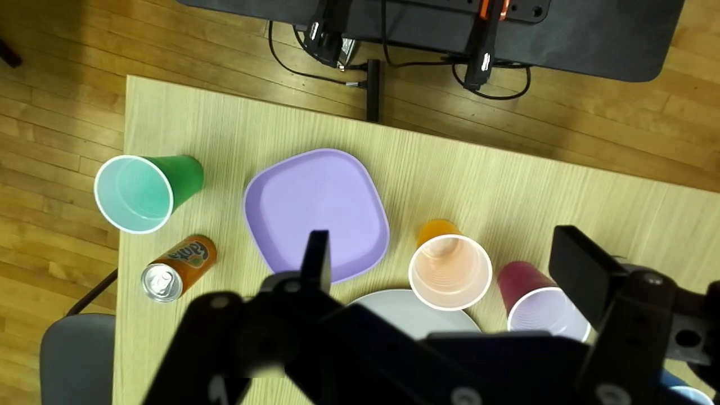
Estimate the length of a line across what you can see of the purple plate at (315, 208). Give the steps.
Physical size ≈ 19.0 cm
Edge pixels: (289, 157), (344, 280)
Size in the image = √((344 − 289)² + (280 − 157)²) = 135 px
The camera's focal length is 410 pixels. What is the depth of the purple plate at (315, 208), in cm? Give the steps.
Depth = focal length × physical size / size in the image = 410 × 19.0 / 135 = 57.7 cm
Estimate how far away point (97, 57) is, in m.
1.26
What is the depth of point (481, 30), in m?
0.47
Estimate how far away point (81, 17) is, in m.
1.24
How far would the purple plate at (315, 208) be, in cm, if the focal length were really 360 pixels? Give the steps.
Depth = focal length × physical size / size in the image = 360 × 19.0 / 135 = 50.7 cm
